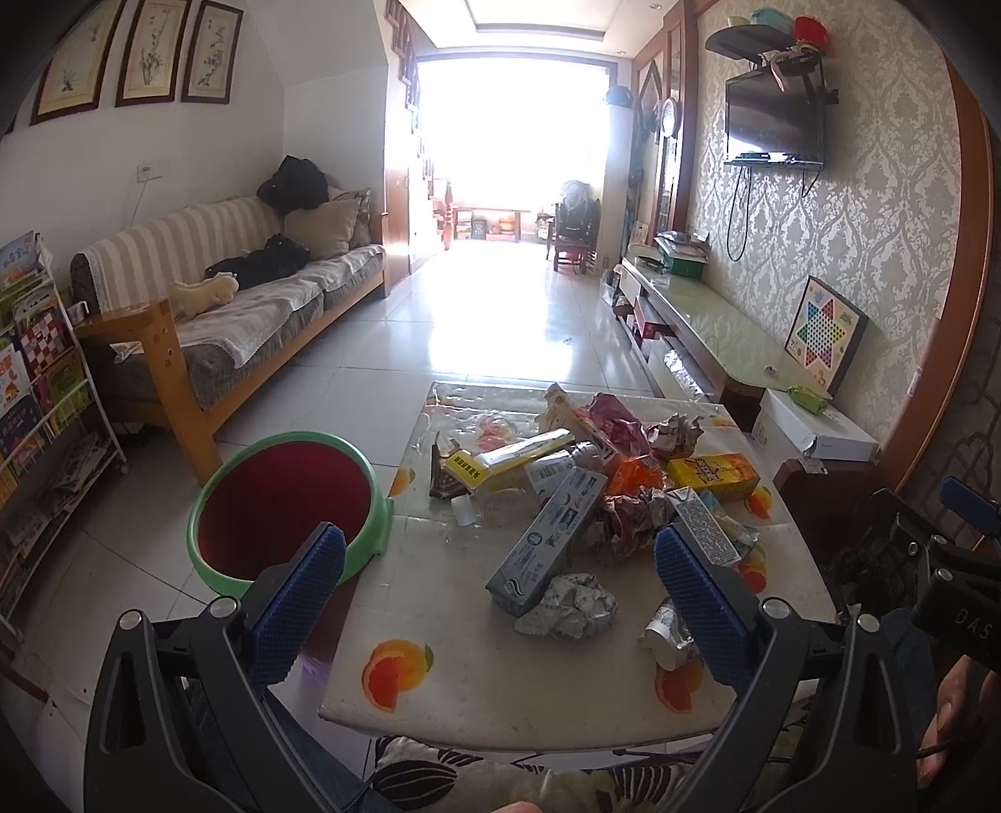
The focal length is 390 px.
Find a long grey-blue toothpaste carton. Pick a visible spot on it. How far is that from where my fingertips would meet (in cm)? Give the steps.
Where the fingertips would meet: at (500, 521), depth ≈ 13.1 cm
Long grey-blue toothpaste carton: at (550, 541), depth ≈ 31.8 cm
Ahead = object depth - fingertip depth = 31.8 - 13.1 = 18.7 cm
Right of the fingertips ≈ 4.3 cm
Down from the fingertips ≈ 6.9 cm
Straight-line distance = √(ahead² + right² + down²) = √(18.7² + 4.3² + 6.9²) = 20.4 cm
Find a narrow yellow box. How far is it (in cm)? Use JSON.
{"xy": [510, 458], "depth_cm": 41.8}
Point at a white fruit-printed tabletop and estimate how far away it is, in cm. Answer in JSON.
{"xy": [475, 682], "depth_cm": 26.0}
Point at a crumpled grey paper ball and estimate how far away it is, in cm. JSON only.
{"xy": [566, 604], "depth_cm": 28.5}
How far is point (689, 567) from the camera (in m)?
0.085
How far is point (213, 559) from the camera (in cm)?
32.5
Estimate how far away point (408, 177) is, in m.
2.534
